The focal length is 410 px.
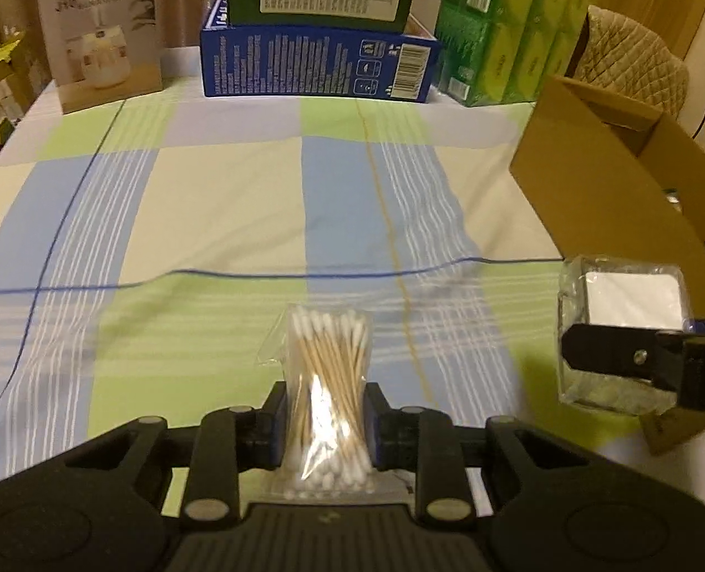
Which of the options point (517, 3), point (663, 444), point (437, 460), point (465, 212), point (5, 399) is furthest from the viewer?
point (517, 3)

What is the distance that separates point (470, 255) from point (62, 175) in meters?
0.399

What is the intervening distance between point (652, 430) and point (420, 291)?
0.228 metres

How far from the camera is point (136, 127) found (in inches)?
15.26

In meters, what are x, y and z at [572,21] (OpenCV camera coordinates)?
(0.346, -0.409, 0.478)

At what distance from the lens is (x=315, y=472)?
0.123m

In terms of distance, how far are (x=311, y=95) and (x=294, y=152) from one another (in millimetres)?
126

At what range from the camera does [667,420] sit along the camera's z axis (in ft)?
0.779

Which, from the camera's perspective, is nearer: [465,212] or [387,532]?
[387,532]

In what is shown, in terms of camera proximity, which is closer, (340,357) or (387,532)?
(387,532)

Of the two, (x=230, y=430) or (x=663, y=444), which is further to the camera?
(x=663, y=444)

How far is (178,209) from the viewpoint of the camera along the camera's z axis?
32.5 cm

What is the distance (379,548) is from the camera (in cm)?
5.2

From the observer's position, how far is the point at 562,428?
0.260 meters

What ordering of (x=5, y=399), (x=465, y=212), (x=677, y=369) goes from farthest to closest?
(x=465, y=212), (x=5, y=399), (x=677, y=369)

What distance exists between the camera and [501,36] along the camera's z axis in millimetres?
444

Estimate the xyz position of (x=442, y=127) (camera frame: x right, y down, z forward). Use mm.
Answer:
(111, -193, 470)

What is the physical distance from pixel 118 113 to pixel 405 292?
0.386m

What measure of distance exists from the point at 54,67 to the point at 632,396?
1.920 feet

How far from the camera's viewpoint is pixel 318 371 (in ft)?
0.470

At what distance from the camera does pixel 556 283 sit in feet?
1.135

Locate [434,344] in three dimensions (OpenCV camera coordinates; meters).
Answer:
(0.058, 0.041, 0.288)

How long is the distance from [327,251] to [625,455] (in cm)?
29.0
